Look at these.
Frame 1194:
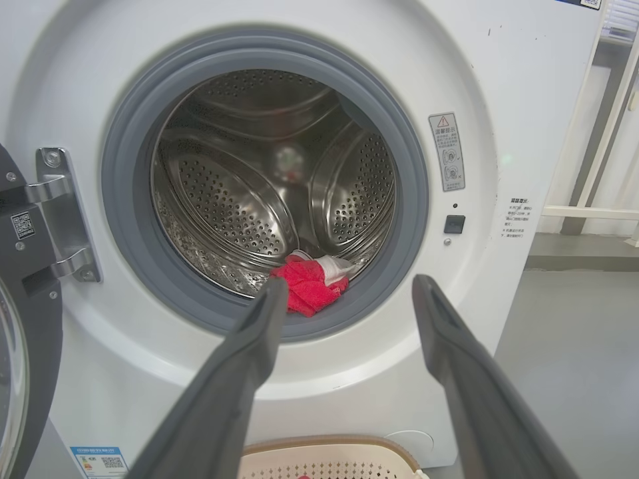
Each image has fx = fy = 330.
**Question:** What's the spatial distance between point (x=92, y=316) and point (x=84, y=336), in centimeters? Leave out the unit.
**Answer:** 2.4

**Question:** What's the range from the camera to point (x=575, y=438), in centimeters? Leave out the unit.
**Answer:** 59.1

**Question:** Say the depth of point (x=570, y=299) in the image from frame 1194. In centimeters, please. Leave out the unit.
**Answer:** 108.7

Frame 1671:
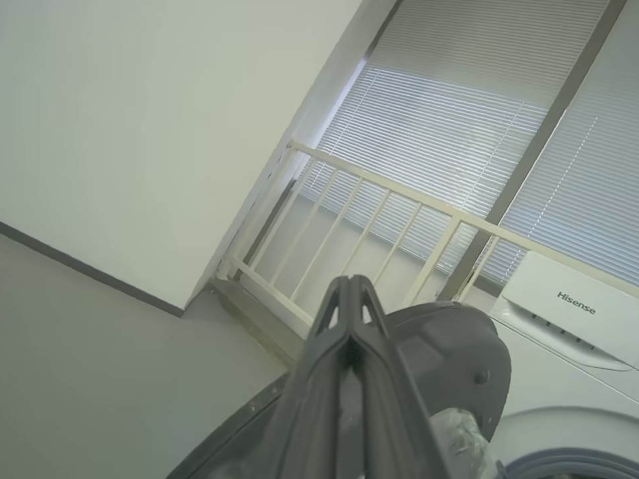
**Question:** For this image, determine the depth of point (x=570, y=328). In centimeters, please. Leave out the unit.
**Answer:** 44.3

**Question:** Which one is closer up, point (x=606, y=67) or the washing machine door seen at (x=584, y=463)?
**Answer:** washing machine door seen at (x=584, y=463)

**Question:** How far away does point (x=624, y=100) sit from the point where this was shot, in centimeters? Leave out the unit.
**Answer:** 60.8

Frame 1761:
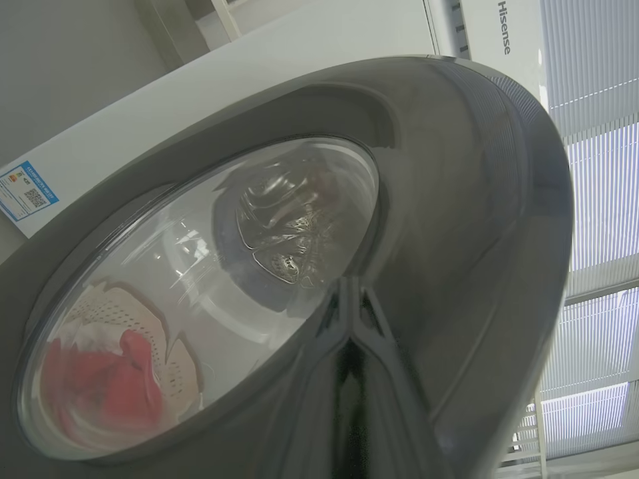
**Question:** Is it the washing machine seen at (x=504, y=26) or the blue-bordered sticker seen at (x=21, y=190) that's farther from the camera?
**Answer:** blue-bordered sticker

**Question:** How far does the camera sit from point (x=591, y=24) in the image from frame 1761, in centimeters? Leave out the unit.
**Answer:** 110.3

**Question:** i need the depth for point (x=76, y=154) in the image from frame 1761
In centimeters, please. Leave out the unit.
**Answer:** 48.1

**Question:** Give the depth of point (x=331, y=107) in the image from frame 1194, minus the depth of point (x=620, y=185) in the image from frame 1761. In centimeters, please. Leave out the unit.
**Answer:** -73.3

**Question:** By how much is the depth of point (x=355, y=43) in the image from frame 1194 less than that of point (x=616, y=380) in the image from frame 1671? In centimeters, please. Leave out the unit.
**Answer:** 10.1

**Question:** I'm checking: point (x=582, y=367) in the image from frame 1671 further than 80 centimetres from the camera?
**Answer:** Nope

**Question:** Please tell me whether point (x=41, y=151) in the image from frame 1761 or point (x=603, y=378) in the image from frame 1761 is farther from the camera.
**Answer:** point (x=603, y=378) in the image from frame 1761

